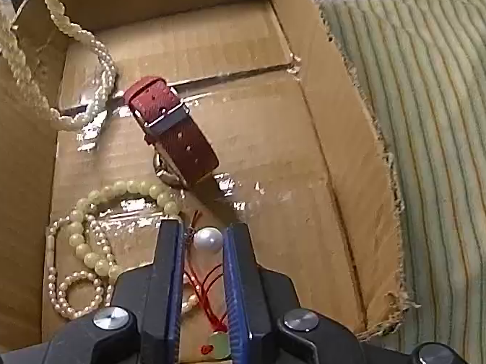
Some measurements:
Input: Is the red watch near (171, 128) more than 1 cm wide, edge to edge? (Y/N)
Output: Y
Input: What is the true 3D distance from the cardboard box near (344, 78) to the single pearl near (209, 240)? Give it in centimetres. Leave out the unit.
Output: 9.9
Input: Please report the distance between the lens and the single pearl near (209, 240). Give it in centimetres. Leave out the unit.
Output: 20.7
